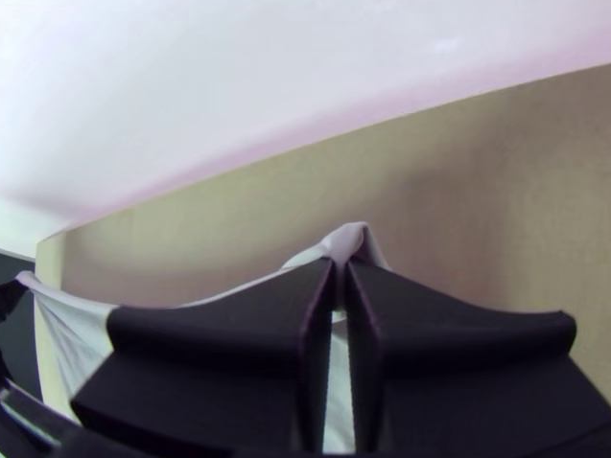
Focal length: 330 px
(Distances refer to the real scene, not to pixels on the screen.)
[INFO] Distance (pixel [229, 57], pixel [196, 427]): 16.9 cm.
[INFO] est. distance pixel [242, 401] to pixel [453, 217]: 13.4 cm.
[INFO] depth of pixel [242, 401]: 3.7 cm.
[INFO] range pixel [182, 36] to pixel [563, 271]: 21.3 cm.
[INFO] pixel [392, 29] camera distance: 13.4 cm.
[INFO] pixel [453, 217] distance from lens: 14.3 cm.
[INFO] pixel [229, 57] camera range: 15.4 cm.
